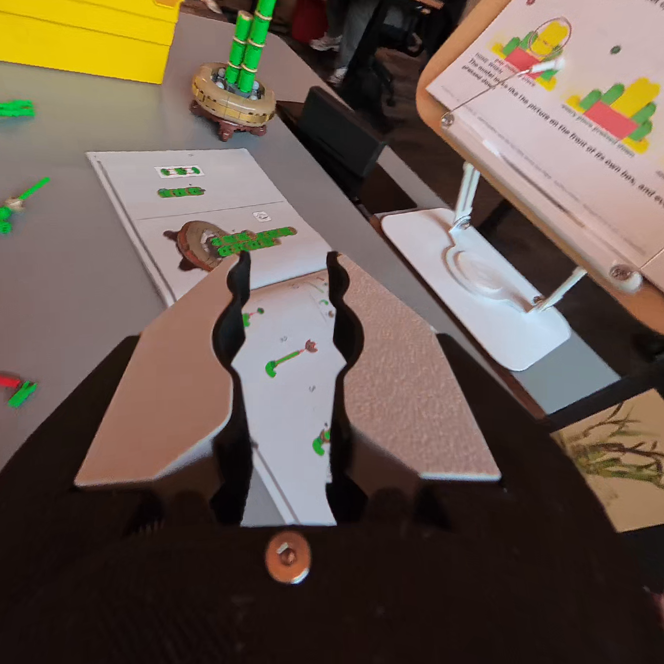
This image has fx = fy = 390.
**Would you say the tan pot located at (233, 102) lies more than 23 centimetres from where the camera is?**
yep

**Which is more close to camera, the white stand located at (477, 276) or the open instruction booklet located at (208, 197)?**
the open instruction booklet

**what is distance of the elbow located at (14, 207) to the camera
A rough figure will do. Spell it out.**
twenty-five centimetres

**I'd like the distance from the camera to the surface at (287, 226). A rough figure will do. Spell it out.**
thirty-eight centimetres

